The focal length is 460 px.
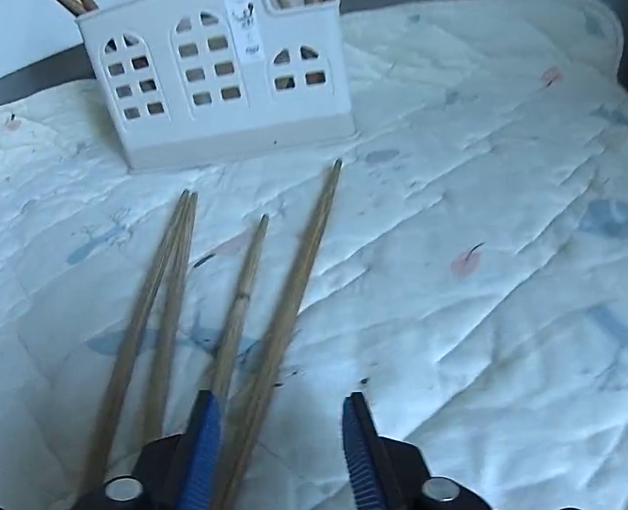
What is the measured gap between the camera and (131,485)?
7.2 centimetres

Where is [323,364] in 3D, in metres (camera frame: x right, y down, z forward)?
(0.004, 0.042, 0.172)

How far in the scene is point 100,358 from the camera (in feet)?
0.628

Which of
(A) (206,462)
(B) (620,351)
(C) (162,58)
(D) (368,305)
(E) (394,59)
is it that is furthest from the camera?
(E) (394,59)

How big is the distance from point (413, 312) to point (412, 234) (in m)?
0.057

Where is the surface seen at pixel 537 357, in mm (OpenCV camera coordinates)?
(86, 37, 156)

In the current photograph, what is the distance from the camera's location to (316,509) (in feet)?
0.414

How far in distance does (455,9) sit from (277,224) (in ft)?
0.993

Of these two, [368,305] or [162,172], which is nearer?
[368,305]

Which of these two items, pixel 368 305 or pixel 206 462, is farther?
pixel 368 305

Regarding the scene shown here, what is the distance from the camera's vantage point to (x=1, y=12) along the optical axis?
1.365ft

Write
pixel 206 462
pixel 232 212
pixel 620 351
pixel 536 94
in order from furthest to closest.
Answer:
1. pixel 536 94
2. pixel 232 212
3. pixel 620 351
4. pixel 206 462

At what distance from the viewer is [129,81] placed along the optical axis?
0.312m

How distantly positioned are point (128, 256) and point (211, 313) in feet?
0.280

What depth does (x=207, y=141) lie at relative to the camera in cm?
33.9

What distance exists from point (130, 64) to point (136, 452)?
277 mm

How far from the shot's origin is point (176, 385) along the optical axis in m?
0.174

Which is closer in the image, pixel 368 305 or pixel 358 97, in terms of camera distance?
pixel 368 305

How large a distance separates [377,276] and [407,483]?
0.135 meters

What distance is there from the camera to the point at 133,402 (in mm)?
168

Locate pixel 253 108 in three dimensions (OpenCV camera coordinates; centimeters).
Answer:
(-4.3, -10.8, 32.3)

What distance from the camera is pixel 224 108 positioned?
0.323m

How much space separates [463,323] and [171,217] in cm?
19.5
